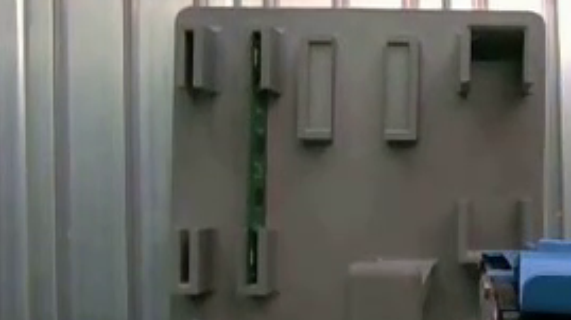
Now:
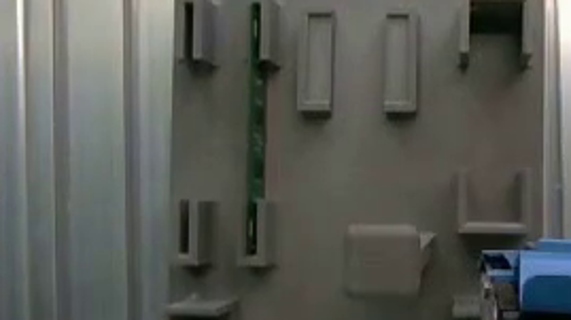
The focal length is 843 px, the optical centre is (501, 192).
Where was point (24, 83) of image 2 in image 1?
[24, 110]
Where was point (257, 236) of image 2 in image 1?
[258, 264]
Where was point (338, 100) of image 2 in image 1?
[339, 128]
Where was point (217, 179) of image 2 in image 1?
[218, 207]
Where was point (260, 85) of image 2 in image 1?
[260, 113]
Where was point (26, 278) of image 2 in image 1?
[27, 305]
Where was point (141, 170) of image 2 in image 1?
[141, 197]
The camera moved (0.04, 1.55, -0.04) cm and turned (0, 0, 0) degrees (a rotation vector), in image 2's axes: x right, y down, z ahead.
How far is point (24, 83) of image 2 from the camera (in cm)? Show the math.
Same point in image 1: (24, 110)
Lens distortion: too large to triangulate
Depth ≈ 46.9 cm
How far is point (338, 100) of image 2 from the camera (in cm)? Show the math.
Same point in image 1: (339, 128)
Lens distortion: small
Corrected for the turn = (339, 128) rotated by (0, 0, 0) degrees = (339, 128)
Parallax in y = 128 − 100 = 28 px
Pixels from centre = 128 − 192 = -64 px
Depth = (focal length × move down − pixels from centre × move ahead) / parallax = (843 × 1.55 − (-64) × (-0.04)) / 28 = (1306.65 − 2.56) / 28 = 1304.09 / 28 = 46.6 cm
